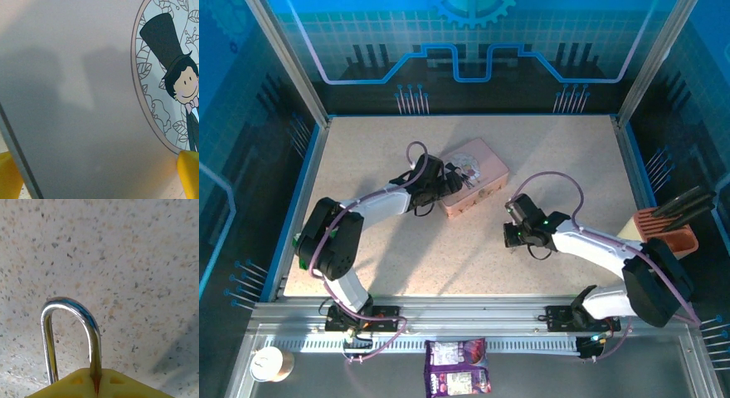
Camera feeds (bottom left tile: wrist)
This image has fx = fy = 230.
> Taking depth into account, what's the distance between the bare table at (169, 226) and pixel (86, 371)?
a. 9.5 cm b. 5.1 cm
a
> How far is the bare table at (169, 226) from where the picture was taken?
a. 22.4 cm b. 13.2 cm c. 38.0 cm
b
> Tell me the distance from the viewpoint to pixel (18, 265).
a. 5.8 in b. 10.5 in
a
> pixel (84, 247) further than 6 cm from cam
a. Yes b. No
a
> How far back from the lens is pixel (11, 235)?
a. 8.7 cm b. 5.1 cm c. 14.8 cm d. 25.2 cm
c
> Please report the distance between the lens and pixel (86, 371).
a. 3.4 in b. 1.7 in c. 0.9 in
a
